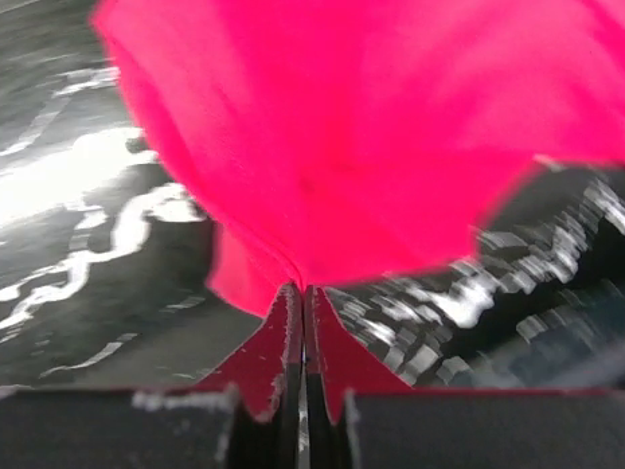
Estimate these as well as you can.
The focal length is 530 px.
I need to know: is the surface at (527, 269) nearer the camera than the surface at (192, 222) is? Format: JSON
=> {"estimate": false}
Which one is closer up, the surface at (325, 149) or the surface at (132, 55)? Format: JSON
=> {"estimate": "surface at (132, 55)"}
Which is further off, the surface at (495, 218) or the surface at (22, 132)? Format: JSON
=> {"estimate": "surface at (495, 218)"}
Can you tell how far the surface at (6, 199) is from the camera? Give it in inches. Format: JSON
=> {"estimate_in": 10.5}
